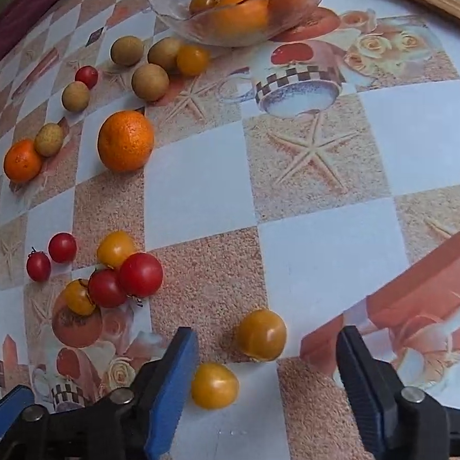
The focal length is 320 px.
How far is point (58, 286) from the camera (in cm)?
18.4
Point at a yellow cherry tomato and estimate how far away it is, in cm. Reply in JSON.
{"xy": [260, 334], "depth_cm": 12.5}
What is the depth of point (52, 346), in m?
0.178
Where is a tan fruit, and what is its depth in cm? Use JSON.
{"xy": [48, 141], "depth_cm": 19.4}
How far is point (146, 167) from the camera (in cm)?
17.8
